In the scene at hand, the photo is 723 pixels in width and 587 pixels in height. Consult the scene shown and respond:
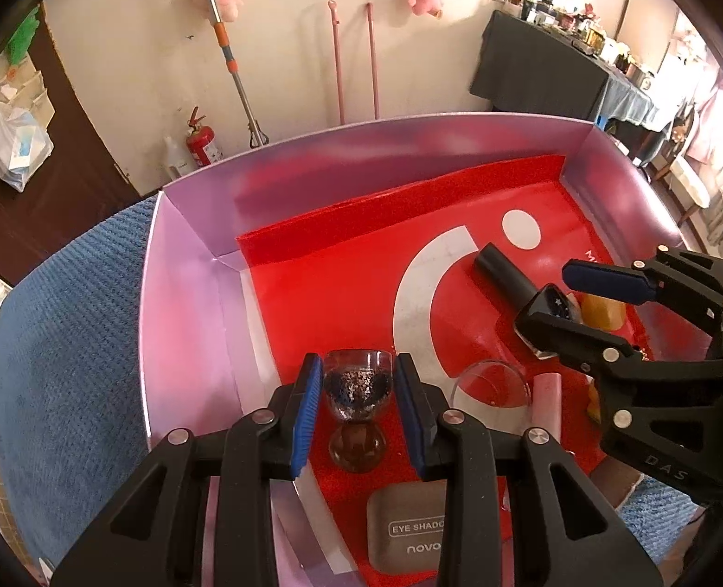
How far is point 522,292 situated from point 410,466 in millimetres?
111

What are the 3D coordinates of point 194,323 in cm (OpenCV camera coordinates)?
(-7.9, 1.4, 11.8)

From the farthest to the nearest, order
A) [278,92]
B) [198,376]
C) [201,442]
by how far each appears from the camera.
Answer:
[278,92], [198,376], [201,442]

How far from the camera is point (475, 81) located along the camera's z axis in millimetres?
1125

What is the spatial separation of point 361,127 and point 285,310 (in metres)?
0.104

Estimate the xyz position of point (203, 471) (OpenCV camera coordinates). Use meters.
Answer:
(-0.045, 0.052, 0.061)

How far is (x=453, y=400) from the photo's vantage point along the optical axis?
5.33 inches

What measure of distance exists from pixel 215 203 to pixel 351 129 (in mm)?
78

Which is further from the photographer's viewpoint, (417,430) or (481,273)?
(481,273)

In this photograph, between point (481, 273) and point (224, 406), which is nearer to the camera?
point (224, 406)

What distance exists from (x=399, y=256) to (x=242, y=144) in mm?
1292

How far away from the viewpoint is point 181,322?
10.6 cm

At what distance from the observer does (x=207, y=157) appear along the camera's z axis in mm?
971

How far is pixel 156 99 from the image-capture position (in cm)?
71.6

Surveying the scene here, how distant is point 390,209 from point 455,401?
4.47 inches

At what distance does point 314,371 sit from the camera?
0.106 metres

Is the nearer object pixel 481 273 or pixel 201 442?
pixel 201 442

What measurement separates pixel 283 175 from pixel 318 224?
3.4cm

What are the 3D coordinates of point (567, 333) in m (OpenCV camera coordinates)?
(0.091, 0.018, 0.101)

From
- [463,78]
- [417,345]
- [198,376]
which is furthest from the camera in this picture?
[463,78]

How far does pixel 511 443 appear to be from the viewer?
6.7 cm

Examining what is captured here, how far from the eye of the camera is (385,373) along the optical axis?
117 millimetres

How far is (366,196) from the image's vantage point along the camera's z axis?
0.494 ft
